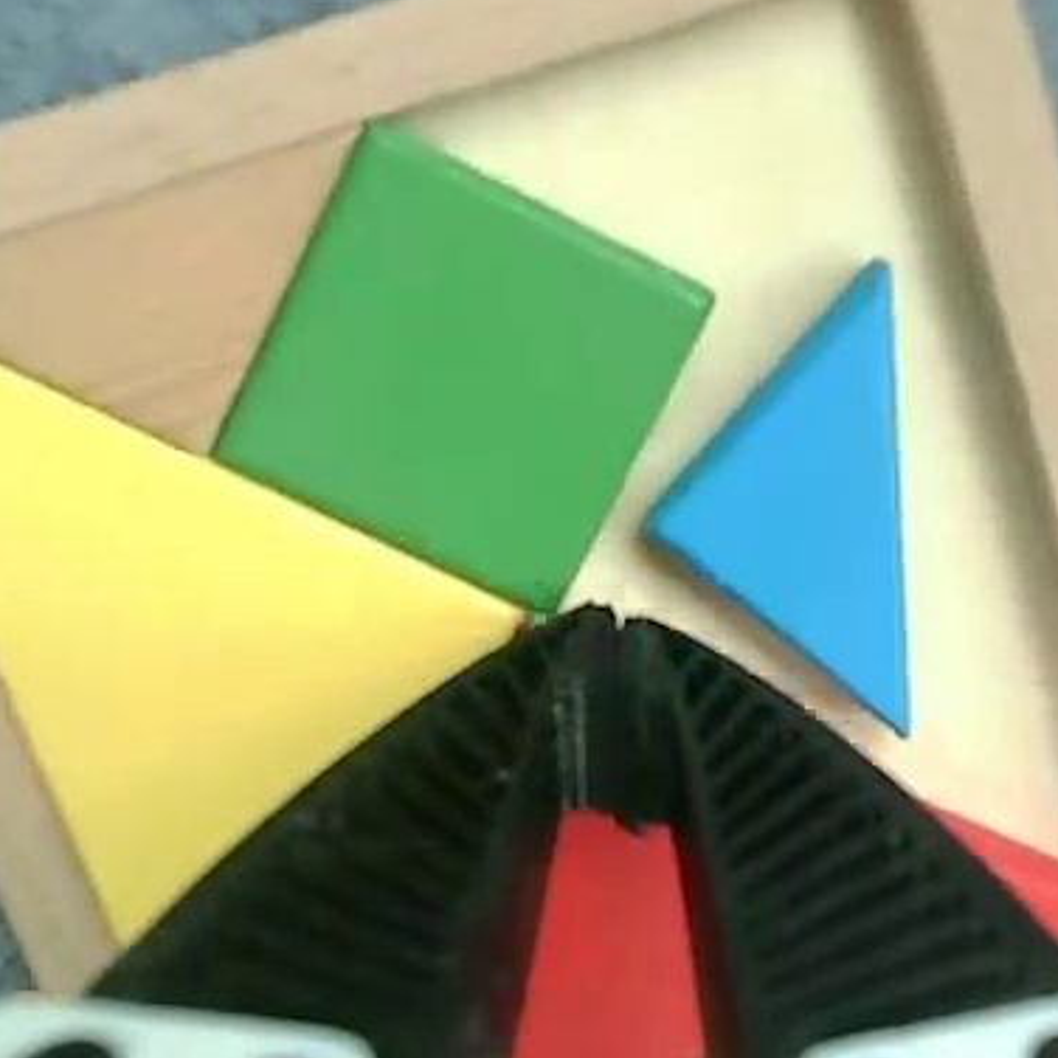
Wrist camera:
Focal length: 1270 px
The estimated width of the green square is 3.5 centimetres.
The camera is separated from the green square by 11.7 centimetres.
